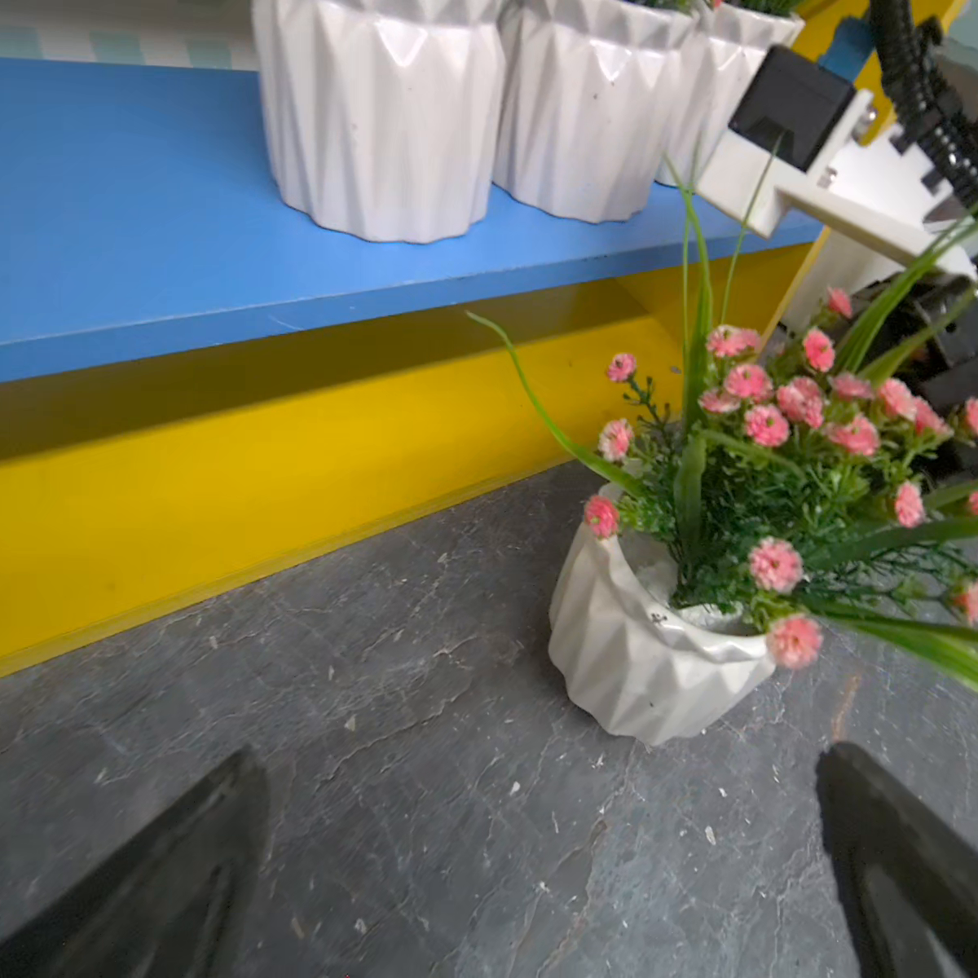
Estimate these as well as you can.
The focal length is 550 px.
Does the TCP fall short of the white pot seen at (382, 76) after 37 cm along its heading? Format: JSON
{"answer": false}
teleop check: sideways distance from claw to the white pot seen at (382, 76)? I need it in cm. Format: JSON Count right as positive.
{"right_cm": -5.1}
